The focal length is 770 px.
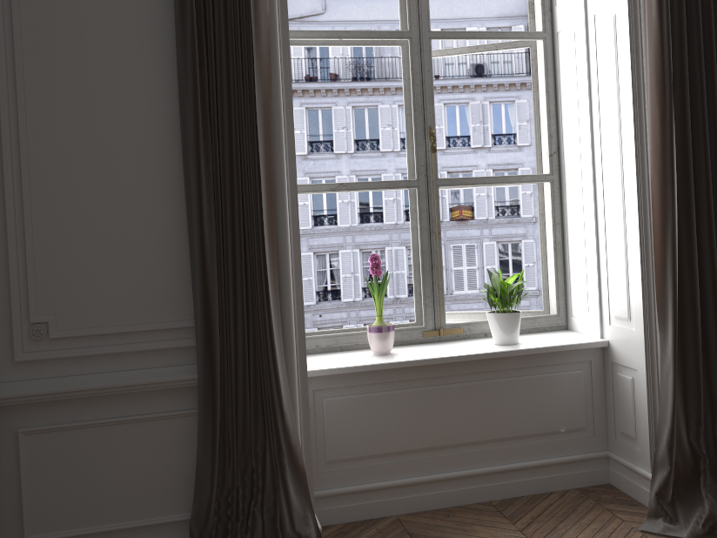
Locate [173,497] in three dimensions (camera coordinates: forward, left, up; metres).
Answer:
(2.95, 0.69, -0.85)

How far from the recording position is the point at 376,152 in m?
6.66

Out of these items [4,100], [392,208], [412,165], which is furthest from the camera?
[392,208]

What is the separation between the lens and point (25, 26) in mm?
2751

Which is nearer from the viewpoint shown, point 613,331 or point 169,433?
point 169,433

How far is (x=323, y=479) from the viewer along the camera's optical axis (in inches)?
135

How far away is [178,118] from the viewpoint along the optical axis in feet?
9.45

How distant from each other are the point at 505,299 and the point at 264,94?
62.0 inches

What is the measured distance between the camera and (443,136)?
6.72 m

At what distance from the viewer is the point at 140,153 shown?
286 cm

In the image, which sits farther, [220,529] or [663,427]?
[663,427]

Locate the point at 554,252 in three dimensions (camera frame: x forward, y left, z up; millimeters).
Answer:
(3945, -1013, 83)

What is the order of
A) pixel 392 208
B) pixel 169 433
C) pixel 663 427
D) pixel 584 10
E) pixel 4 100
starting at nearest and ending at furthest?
pixel 4 100
pixel 169 433
pixel 663 427
pixel 584 10
pixel 392 208

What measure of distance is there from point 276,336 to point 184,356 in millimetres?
365

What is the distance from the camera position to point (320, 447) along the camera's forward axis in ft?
11.3

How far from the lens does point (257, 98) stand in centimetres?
283

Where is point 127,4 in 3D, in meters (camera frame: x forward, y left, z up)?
(2.82, 0.85, 0.98)

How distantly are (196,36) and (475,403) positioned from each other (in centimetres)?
201

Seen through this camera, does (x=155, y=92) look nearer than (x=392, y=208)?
Yes

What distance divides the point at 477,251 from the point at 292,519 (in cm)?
428

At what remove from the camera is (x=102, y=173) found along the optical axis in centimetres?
284

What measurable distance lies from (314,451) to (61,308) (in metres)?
1.25

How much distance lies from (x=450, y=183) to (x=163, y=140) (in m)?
1.51
